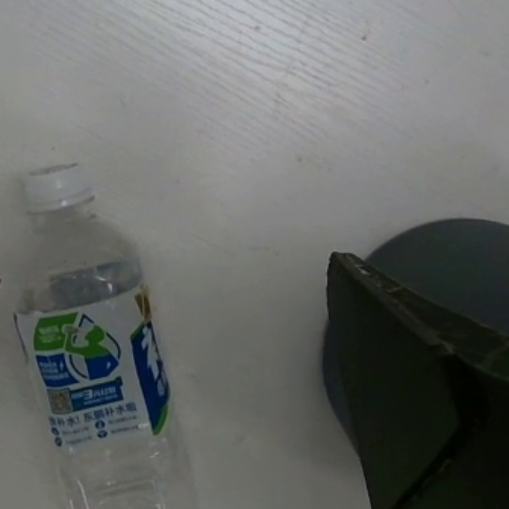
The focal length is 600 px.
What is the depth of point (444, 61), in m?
0.323
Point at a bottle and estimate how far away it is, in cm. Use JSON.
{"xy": [85, 321], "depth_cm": 26.3}
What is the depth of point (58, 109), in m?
0.308
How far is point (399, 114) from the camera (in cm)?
32.5
